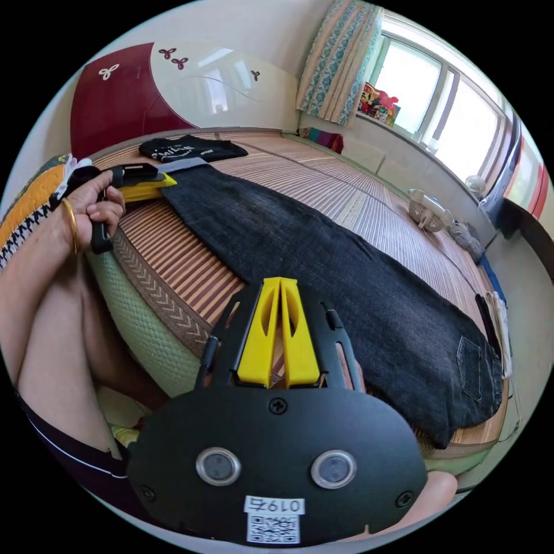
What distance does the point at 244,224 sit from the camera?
31.5 centimetres

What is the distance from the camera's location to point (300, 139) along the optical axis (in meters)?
1.539

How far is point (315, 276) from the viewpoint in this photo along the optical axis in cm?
28.0

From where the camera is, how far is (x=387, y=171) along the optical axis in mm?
1488

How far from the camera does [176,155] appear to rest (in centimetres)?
52.4

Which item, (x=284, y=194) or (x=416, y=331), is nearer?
(x=416, y=331)

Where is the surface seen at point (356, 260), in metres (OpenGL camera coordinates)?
(0.171, 0.043, -0.332)

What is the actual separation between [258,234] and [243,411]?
0.297m

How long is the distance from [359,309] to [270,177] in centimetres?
52.8

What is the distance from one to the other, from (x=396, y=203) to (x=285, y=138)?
1.382m

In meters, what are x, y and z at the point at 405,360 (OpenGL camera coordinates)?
(0.232, -0.149, -0.222)

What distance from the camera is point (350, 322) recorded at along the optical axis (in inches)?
9.60

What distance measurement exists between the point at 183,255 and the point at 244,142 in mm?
1138

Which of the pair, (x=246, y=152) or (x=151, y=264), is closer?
(x=151, y=264)

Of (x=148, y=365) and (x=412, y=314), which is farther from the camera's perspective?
(x=412, y=314)

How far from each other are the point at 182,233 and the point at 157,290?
130 mm

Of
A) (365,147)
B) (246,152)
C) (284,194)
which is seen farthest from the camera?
(365,147)

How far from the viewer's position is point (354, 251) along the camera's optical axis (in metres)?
0.344

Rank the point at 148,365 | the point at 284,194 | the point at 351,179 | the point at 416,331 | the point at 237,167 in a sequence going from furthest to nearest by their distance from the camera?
the point at 351,179, the point at 237,167, the point at 284,194, the point at 416,331, the point at 148,365

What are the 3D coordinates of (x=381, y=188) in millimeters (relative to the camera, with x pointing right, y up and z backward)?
(895, 800, -1115)

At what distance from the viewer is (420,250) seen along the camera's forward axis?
0.529 meters

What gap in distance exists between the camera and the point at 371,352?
221mm

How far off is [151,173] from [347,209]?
59.7cm
